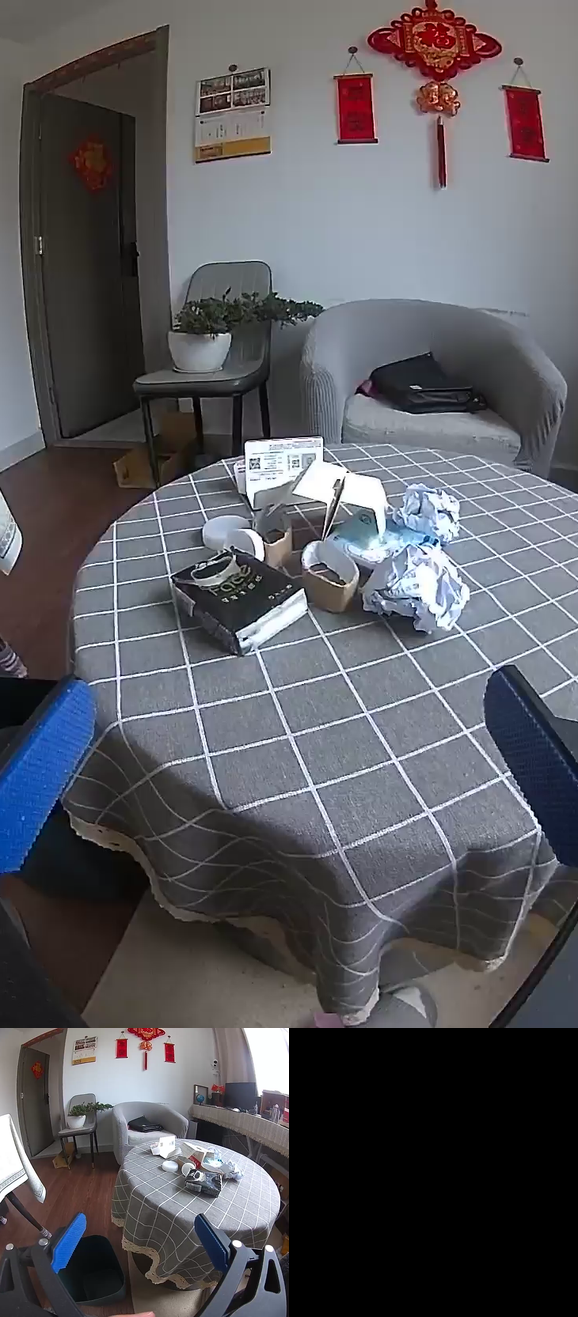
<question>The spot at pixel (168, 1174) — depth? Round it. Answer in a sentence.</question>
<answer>In this image, the depth of the spot at pixel (168, 1174) is roughly 30 centimetres.</answer>
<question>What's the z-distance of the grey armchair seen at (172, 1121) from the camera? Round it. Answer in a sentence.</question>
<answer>Relative to the camera, the grey armchair seen at (172, 1121) sits at a depth of 132 centimetres.</answer>
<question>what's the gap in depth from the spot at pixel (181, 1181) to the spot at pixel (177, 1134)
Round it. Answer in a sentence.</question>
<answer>Relative to the camera, the spot at pixel (177, 1134) is deeper than the spot at pixel (181, 1181) by 101 centimetres.</answer>
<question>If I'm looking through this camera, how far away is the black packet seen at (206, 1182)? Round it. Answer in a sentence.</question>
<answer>Along the camera's viewing axis, the black packet seen at (206, 1182) is 24 centimetres out.</answer>
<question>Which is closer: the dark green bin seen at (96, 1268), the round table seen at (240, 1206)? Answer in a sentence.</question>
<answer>In the comparison between the dark green bin seen at (96, 1268) and the round table seen at (240, 1206), the closer to the camera is the round table.</answer>
